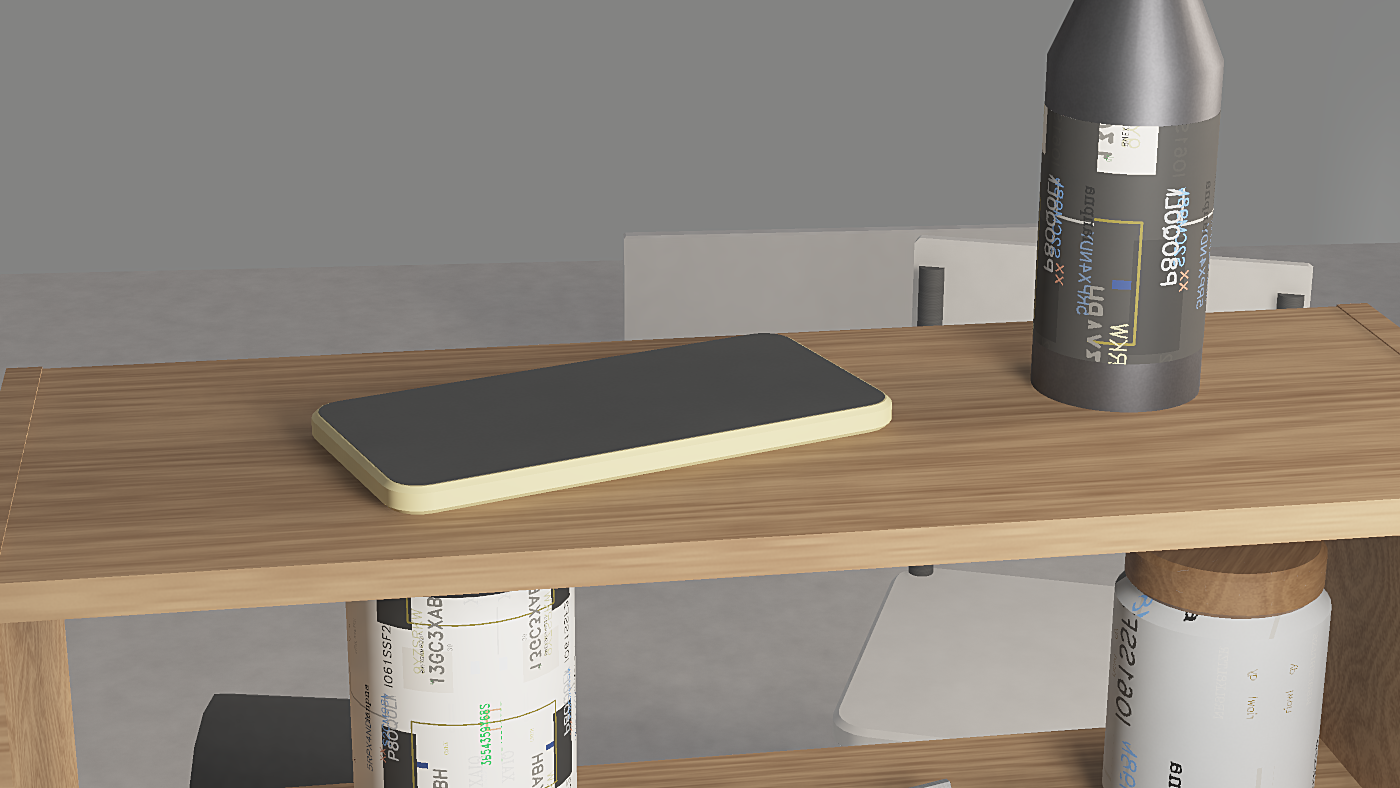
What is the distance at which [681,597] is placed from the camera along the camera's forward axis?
3.947 meters

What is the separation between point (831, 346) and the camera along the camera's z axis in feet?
2.664

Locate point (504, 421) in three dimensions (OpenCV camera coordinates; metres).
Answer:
(-0.055, 0.008, 0.724)

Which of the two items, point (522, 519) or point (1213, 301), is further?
point (1213, 301)

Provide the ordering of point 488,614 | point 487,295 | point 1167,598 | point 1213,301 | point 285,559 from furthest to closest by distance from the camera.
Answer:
point 487,295
point 1213,301
point 1167,598
point 488,614
point 285,559

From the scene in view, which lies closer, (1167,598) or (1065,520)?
(1065,520)

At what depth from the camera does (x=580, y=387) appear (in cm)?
75.0

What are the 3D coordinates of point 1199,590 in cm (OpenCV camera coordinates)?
(15.3, 6.0, 78.6)

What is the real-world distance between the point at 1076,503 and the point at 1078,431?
0.182 feet

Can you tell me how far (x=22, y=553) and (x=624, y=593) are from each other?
331.6 cm

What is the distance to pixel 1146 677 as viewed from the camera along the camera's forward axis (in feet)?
2.636

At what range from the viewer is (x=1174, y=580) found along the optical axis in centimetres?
78.9

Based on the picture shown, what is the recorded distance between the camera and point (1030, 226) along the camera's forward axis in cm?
447.8

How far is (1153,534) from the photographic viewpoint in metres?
0.686

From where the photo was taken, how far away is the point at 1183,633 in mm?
790

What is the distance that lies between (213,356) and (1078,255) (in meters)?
4.383

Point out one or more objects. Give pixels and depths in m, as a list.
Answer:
- phone (594, 421): 0.724 m

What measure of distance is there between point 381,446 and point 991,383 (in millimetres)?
192
